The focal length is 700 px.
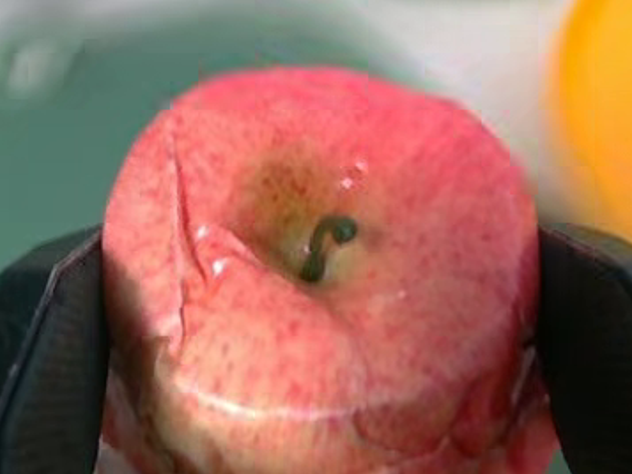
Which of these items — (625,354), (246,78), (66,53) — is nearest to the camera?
(625,354)

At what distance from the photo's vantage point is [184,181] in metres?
0.09

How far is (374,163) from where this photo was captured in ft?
0.30

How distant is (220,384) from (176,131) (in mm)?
35

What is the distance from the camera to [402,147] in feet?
0.31

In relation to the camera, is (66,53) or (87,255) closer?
(87,255)

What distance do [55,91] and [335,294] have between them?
173mm

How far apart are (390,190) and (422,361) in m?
0.02

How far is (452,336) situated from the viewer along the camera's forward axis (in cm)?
7.9

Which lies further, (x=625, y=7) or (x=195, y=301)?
(x=625, y=7)

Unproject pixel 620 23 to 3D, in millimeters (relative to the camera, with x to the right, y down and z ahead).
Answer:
(101, -71, 238)

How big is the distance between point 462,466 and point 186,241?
0.132ft

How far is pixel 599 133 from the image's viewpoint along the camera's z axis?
0.21 meters

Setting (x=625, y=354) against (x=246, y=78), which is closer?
(x=625, y=354)

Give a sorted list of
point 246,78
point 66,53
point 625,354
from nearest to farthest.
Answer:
point 625,354 → point 246,78 → point 66,53

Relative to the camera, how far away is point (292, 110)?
9.5 cm

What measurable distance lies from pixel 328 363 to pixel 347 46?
179 mm

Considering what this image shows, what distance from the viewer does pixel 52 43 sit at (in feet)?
0.77

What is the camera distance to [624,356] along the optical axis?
7.3cm

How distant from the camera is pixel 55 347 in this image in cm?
6.8

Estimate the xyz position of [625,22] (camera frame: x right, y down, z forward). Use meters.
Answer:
(0.103, -0.072, 0.239)

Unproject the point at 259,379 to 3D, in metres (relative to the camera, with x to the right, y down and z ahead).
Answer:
(-0.006, 0.015, 0.074)
